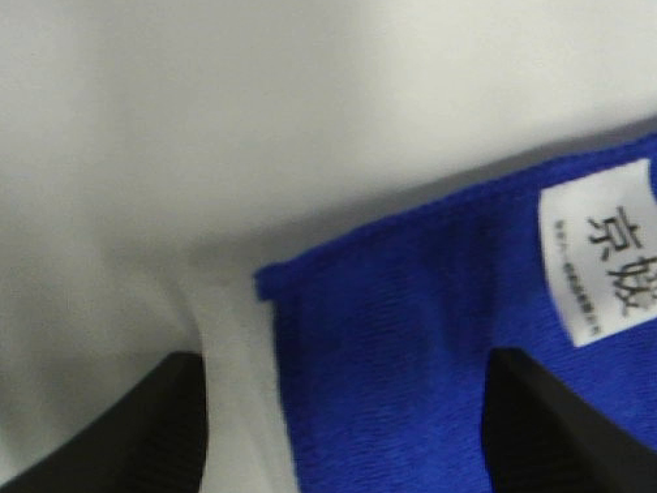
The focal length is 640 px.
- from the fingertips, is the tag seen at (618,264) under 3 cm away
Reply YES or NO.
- NO
